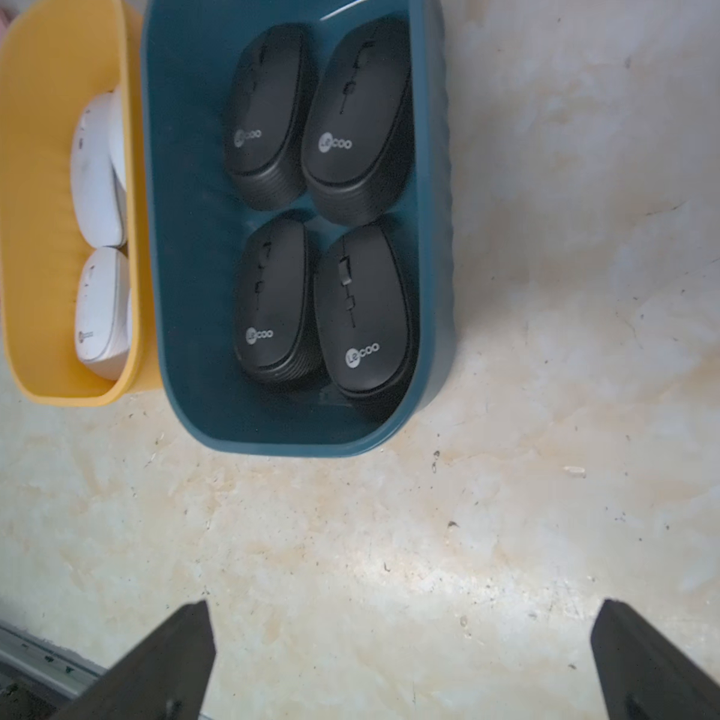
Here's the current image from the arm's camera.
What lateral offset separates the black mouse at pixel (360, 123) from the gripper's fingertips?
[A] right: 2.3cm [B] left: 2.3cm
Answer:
B
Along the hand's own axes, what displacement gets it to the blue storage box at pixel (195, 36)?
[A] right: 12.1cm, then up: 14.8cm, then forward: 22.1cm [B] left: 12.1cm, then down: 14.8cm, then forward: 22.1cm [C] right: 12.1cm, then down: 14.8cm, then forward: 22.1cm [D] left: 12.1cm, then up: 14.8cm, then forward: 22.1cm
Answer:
D
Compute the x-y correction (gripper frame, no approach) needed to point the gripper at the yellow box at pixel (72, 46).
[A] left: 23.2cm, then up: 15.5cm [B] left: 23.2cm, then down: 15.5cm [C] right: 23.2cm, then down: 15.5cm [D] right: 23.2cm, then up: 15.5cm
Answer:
A
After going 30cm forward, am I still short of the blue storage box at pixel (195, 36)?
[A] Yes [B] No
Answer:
B
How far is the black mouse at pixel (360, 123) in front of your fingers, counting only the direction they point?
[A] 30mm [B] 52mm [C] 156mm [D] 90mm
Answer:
C
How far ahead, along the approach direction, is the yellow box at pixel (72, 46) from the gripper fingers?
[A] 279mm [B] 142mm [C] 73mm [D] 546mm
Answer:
A
